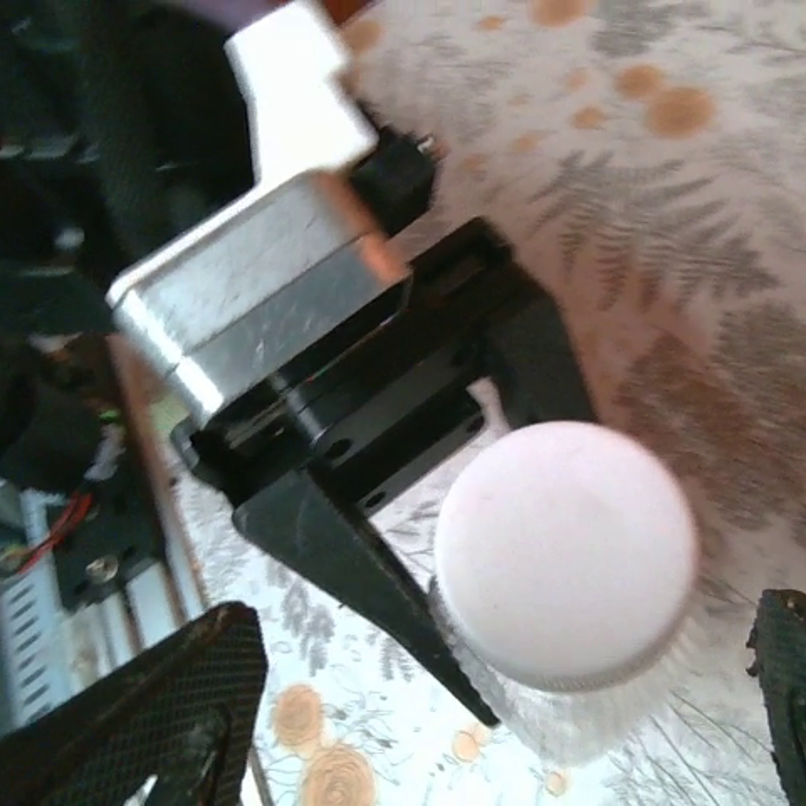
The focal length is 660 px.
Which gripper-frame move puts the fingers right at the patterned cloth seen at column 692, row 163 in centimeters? right by 10.9 centimetres, then up by 2.9 centimetres, then forward by 32.6 centimetres
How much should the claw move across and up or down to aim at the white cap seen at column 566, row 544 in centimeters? right by 0.8 centimetres, then up by 1.3 centimetres
